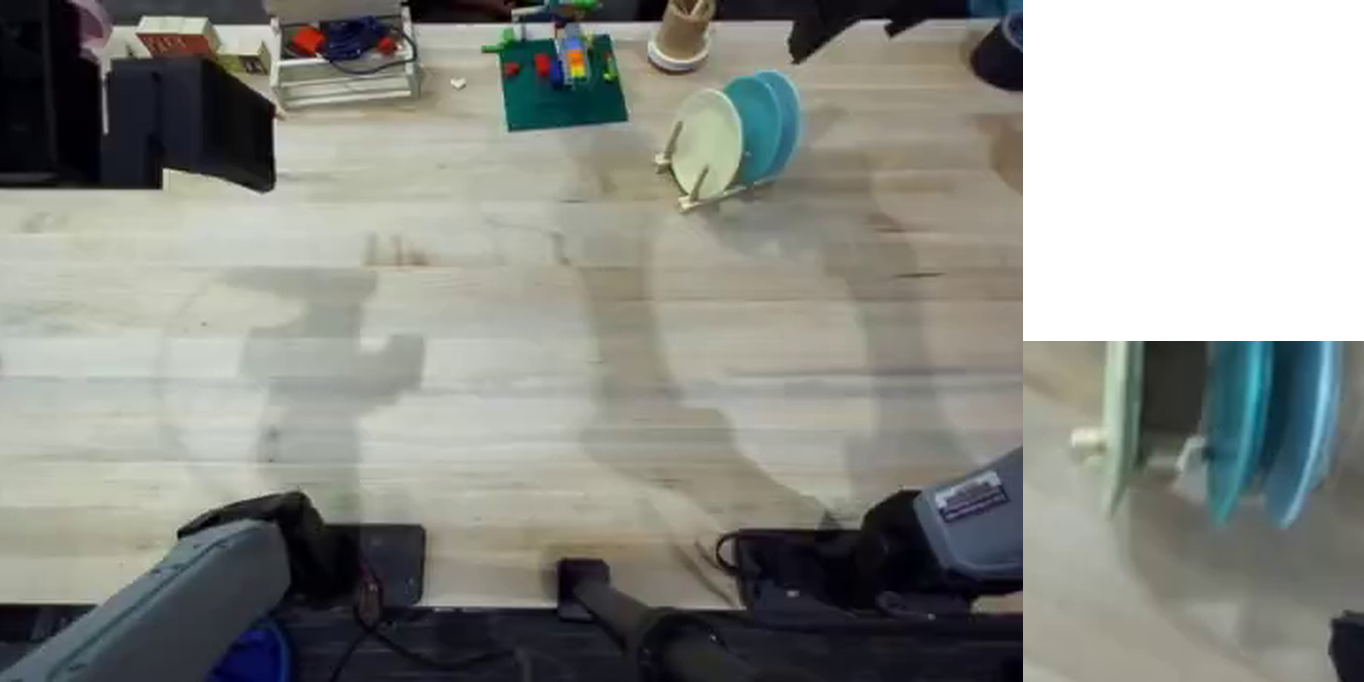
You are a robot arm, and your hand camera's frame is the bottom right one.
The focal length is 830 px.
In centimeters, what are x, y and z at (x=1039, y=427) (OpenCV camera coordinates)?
(-7.9, -4.2, 42.2)

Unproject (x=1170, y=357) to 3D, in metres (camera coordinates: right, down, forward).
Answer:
(-0.012, -0.075, 0.411)

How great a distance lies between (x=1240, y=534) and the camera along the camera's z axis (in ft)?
1.397

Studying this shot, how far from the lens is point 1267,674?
1.432 feet

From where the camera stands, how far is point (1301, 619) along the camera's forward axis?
431 mm

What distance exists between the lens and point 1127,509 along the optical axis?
0.426 meters

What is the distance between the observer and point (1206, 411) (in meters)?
0.405

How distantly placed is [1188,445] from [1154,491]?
0.109 feet

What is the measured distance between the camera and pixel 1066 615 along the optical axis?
0.437 m

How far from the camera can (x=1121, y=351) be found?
0.297 m

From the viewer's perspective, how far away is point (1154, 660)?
438mm

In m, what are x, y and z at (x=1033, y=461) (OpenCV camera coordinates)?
(-0.083, -0.025, 0.425)

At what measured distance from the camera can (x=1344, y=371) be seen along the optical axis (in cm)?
41.2
